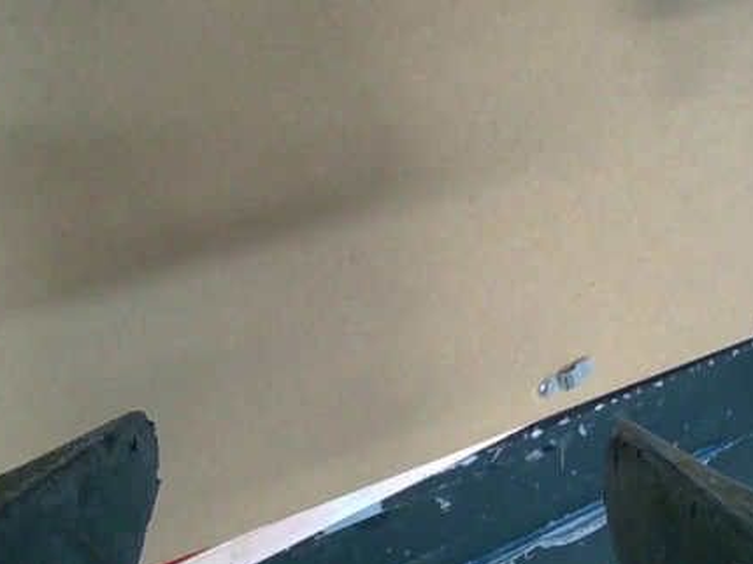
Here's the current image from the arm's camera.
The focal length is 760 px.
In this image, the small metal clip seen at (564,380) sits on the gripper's right.
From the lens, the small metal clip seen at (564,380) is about 289 millimeters away.
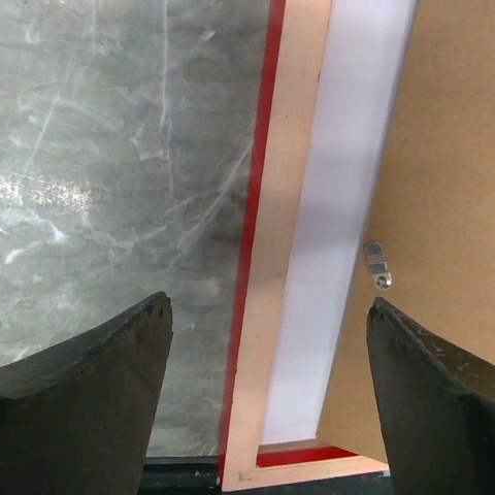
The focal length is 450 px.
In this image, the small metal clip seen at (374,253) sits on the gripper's right.
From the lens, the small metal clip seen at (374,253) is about 196 millimeters away.
